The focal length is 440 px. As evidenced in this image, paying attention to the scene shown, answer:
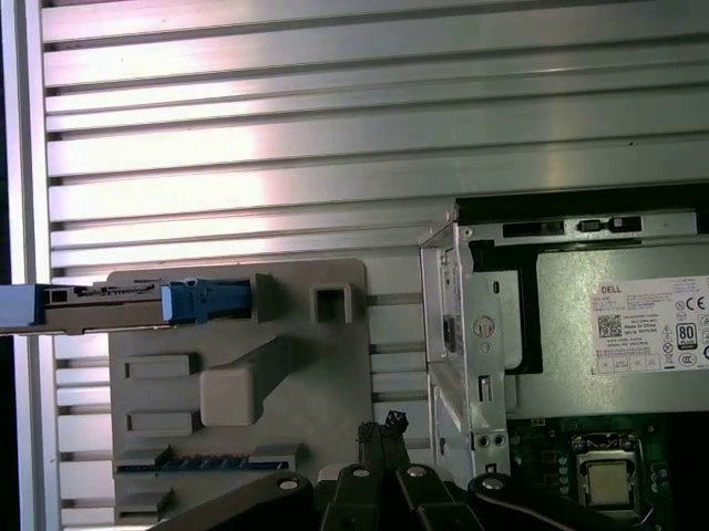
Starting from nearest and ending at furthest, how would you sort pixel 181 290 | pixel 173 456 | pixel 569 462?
pixel 181 290 → pixel 569 462 → pixel 173 456

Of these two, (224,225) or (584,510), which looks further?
(224,225)

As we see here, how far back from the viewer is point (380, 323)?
360mm

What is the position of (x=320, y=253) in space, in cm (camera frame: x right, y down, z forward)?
(-2.7, -1.5, 36.5)

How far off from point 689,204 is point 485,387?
118mm

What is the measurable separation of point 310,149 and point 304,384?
0.194m

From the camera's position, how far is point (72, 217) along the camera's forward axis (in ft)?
1.239

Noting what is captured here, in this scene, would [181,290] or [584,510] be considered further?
[181,290]

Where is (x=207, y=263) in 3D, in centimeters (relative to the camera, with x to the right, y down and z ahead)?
(-12.2, -0.7, 37.0)

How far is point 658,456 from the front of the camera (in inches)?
12.99

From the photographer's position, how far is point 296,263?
0.361 m

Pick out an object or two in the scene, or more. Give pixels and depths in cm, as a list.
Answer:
- disk (101, 306): 21.4 cm

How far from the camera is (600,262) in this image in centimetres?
19.8

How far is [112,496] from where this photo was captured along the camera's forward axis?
366 mm

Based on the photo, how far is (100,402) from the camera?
37.0 cm

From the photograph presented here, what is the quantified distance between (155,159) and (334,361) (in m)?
0.229

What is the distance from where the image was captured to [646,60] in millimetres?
354

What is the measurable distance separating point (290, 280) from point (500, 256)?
0.205 m
